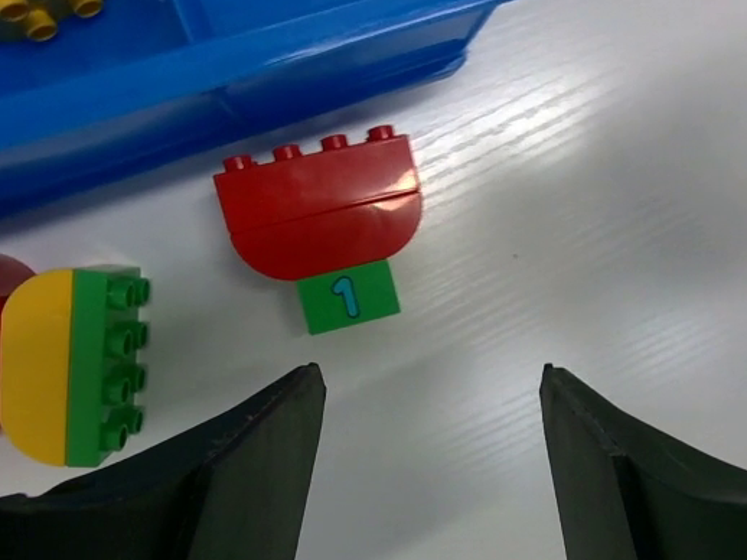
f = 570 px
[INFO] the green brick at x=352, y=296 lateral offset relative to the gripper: 2.7 cm left
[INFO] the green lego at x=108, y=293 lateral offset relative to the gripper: 10.2 cm left
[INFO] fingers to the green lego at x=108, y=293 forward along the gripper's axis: 3.6 cm
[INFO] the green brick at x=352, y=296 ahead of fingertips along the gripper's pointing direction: 4.3 cm
